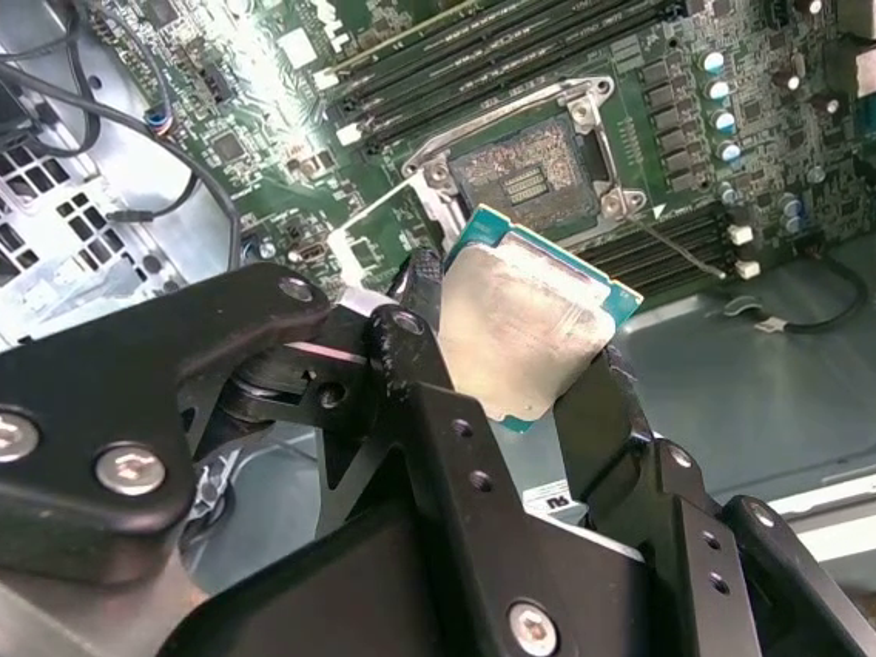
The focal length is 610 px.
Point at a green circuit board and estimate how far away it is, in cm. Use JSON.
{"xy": [310, 101], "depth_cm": 27.3}
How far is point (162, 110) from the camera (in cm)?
26.5
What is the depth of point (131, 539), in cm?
5.7
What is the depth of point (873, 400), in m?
0.23
